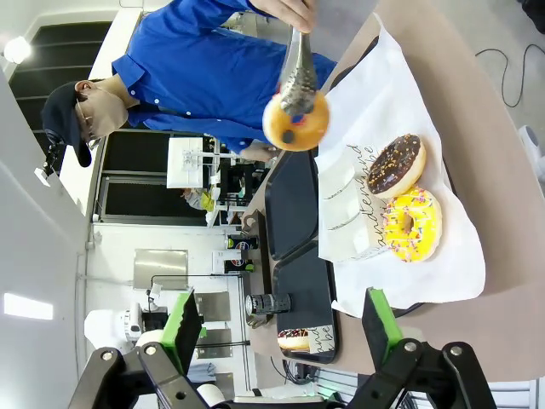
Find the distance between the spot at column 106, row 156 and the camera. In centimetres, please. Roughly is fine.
332
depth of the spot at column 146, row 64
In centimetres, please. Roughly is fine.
70
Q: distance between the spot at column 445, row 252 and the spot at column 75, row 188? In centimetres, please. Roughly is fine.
338
